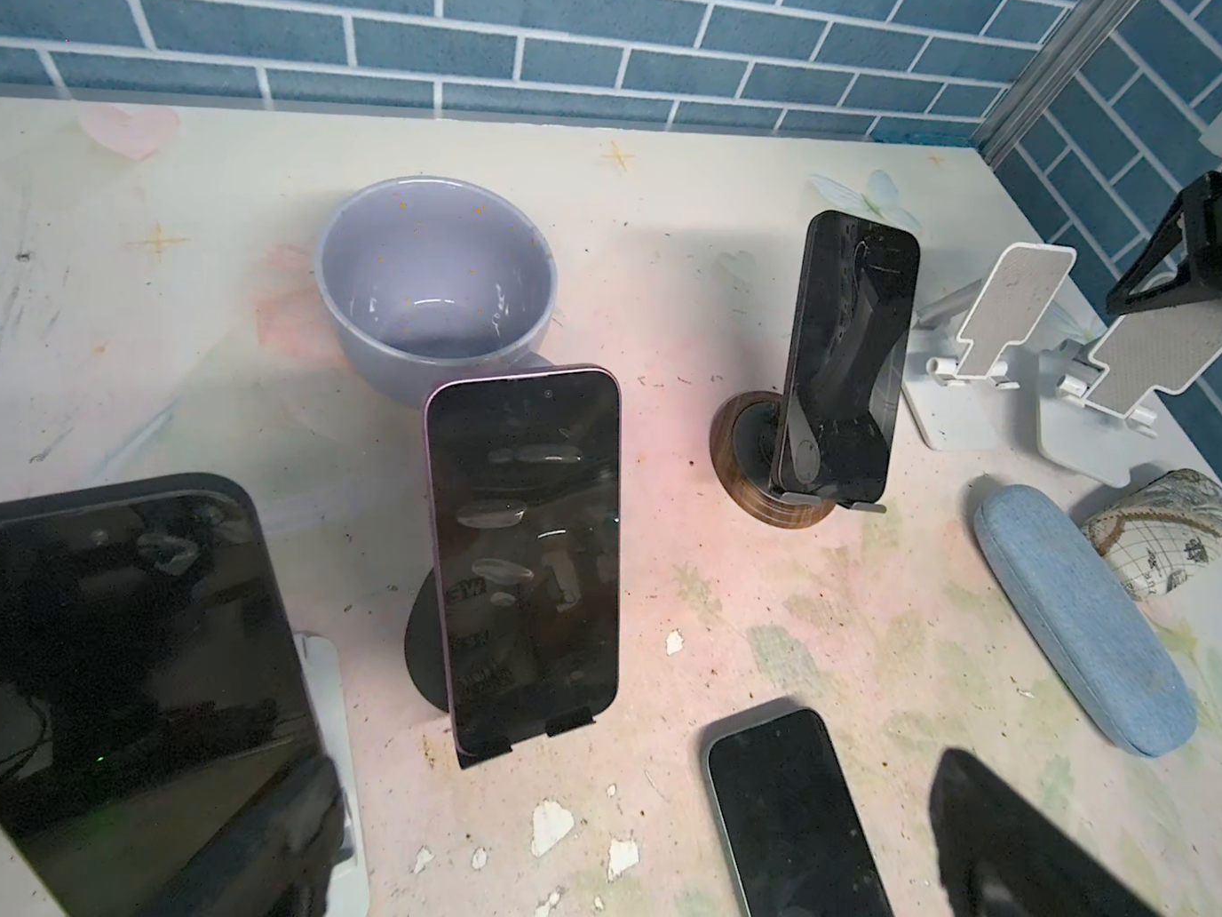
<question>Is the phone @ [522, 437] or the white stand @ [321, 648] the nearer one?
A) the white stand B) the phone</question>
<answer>B</answer>
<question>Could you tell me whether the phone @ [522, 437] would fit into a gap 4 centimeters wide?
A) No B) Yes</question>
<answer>A</answer>
